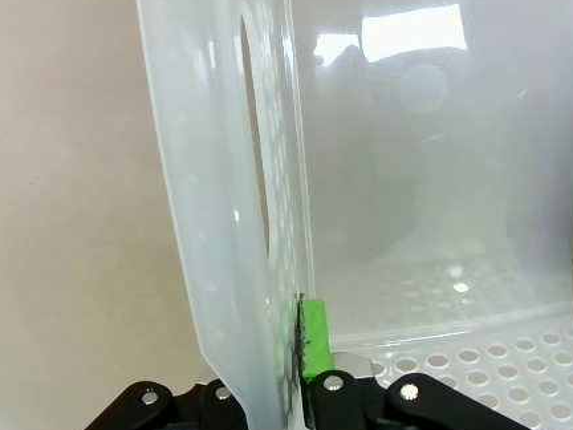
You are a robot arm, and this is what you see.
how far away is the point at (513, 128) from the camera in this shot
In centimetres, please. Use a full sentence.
The point at (513, 128) lies at roughly 16.4 centimetres from the camera.
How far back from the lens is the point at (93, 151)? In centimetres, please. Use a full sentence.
The point at (93, 151) lies at roughly 18.2 centimetres from the camera.
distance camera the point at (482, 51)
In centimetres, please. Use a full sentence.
From the viewpoint of this photo, the point at (482, 51) is 15.3 centimetres away.
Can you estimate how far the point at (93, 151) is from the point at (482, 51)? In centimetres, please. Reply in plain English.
Straight-line distance, the point at (482, 51) to the point at (93, 151): 15.3 centimetres.
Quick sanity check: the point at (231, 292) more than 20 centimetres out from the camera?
No
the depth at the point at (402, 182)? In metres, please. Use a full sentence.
From the viewpoint of this photo, the point at (402, 182) is 0.175 metres away.
